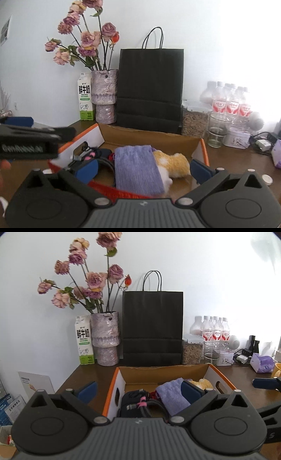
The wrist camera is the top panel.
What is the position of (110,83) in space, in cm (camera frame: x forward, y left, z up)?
(57.6, 12.5, 12.8)

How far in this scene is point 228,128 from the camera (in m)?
0.466

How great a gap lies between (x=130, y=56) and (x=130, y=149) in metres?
0.368

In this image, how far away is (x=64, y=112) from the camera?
860 millimetres

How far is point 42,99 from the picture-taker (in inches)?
35.90

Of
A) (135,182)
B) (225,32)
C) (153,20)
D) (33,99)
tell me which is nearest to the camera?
(135,182)

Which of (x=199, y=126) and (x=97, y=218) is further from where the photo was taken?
(x=199, y=126)

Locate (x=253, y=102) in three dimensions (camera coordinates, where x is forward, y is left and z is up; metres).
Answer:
(0.487, -0.506, 0.066)

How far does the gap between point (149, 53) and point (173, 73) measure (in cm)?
12.3

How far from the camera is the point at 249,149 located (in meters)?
0.422

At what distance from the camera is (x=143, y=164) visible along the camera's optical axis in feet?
0.947

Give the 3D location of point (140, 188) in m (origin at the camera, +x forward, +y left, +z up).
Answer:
(0.235, 0.001, -0.136)

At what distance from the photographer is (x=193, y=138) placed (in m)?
0.374

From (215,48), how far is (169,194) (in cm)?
56.3

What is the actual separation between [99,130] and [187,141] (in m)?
0.276

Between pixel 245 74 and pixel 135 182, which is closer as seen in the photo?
pixel 135 182

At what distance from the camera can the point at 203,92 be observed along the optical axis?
567 mm

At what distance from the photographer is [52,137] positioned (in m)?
0.114

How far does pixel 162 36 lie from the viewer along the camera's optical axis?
496 mm

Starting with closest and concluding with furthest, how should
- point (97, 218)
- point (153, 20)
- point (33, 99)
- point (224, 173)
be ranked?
point (97, 218) < point (224, 173) < point (153, 20) < point (33, 99)

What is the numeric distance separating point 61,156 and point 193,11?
2.325 ft

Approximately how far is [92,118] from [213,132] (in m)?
0.549

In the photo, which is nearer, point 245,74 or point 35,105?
point 245,74
